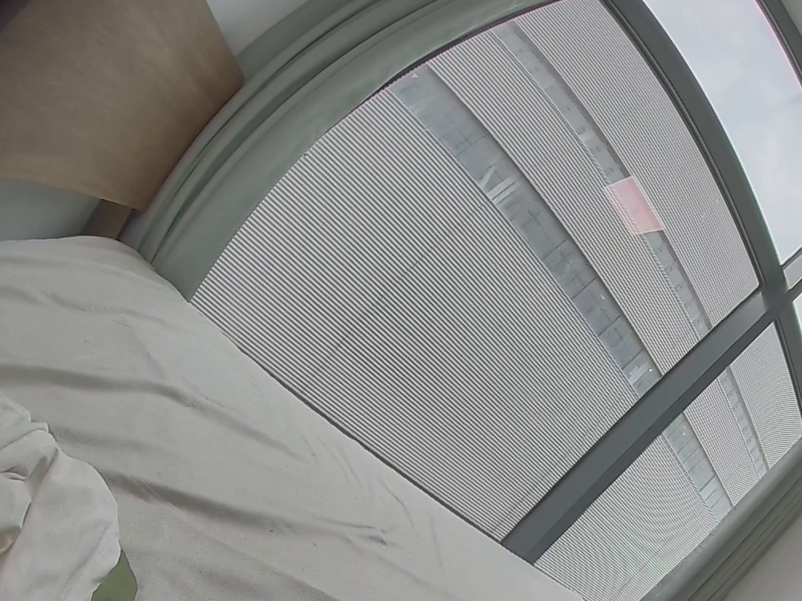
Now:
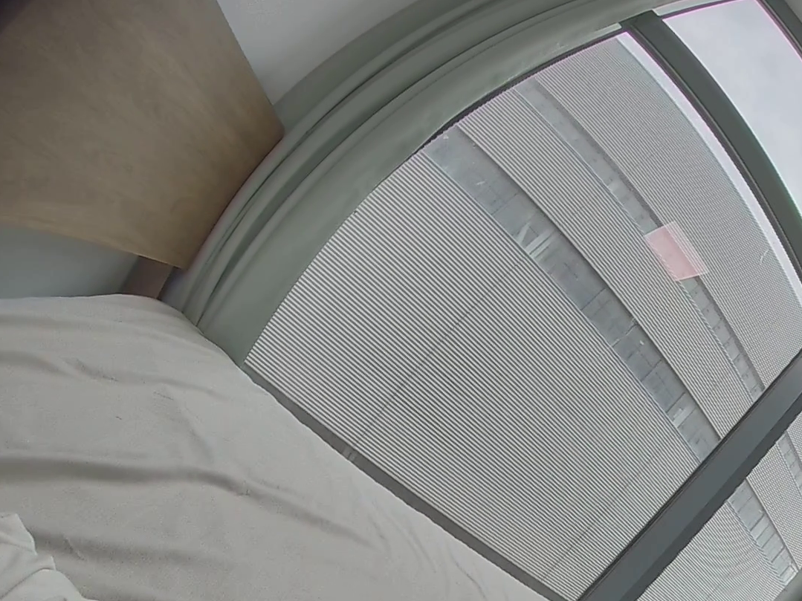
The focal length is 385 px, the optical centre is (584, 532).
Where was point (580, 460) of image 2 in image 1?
[511, 397]
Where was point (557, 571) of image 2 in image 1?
[488, 505]
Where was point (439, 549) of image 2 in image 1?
[369, 471]
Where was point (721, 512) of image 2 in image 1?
[648, 454]
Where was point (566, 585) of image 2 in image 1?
[497, 519]
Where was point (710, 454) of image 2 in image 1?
[641, 399]
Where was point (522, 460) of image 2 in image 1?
[454, 395]
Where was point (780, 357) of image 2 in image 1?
[715, 311]
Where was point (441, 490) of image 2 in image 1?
[376, 421]
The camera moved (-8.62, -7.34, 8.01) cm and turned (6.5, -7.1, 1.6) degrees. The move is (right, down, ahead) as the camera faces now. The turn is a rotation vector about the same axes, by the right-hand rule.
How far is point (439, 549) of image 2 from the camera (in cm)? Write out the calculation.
In image 1: (369, 471)
Lens distortion: too large to triangulate
Estimated depth ≈ 85.4 cm
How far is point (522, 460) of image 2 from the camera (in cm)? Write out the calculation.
In image 1: (454, 395)
Lens distortion: too large to triangulate
Estimated depth ≈ 115.0 cm
